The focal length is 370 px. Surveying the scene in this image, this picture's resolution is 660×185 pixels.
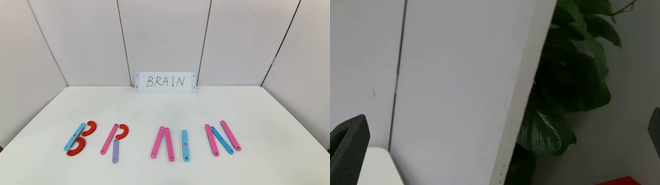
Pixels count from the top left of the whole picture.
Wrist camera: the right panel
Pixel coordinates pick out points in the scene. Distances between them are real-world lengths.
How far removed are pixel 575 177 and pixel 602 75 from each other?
0.718m

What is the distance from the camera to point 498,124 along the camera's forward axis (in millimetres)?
510

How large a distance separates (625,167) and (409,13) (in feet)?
3.120

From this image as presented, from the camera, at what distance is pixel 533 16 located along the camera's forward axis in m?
0.451

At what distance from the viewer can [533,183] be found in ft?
5.697

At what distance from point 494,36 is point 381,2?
1.074 feet

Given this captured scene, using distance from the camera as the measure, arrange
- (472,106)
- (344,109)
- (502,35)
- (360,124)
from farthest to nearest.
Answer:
(344,109), (472,106), (502,35), (360,124)

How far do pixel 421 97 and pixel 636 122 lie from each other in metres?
0.845

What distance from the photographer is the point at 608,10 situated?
3.247 feet

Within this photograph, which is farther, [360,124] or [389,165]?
[389,165]

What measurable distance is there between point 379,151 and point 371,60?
218mm

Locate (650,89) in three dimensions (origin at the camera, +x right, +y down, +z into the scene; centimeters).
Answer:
(51.0, -0.8, 122.7)

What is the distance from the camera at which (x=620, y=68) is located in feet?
4.338

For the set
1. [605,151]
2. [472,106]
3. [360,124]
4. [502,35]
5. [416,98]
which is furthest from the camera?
[605,151]

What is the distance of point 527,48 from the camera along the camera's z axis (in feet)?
1.525

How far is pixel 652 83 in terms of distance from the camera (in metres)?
1.219

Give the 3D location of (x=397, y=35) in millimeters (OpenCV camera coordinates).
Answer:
(-204, -117, 770)

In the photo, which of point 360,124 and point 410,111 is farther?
point 410,111

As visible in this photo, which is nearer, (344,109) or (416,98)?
(416,98)

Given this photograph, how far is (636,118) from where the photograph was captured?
1270 mm

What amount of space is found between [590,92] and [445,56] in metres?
0.465

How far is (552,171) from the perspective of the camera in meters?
1.629

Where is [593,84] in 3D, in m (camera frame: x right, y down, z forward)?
(0.250, -0.019, 0.949)
